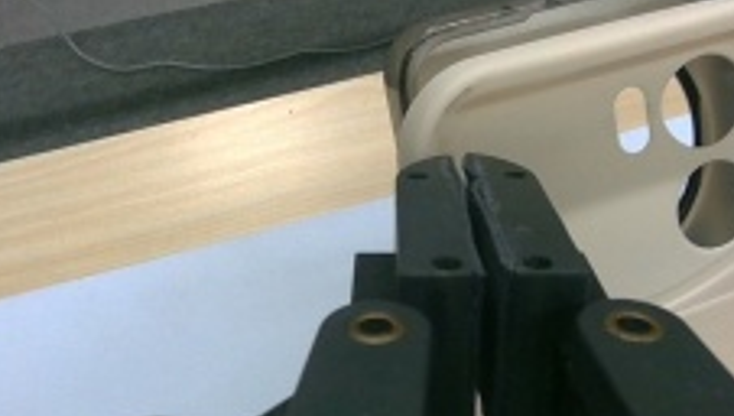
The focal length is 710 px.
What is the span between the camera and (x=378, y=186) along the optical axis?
0.320 m

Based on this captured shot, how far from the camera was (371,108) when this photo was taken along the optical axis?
0.356 meters

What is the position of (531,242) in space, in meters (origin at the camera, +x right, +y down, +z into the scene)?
(0.019, 0.004, 0.081)

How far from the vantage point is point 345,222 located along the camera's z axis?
281 mm

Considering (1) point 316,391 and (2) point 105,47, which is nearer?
(1) point 316,391

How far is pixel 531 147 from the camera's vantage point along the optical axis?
0.355 feet

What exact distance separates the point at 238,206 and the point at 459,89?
0.233 m

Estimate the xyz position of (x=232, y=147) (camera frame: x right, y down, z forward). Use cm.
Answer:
(-6.4, -2.9, 34.2)

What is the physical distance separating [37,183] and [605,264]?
0.944 feet

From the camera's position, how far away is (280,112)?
0.357 metres

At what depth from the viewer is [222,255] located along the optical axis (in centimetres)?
27.7

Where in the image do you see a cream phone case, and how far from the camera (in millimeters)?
(673,216), 134 millimeters

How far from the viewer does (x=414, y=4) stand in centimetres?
152.0

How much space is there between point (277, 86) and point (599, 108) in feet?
4.280

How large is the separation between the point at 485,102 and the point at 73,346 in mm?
205

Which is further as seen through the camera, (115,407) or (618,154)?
(115,407)

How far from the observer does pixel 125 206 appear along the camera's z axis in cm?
32.2

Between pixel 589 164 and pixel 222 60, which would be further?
pixel 222 60
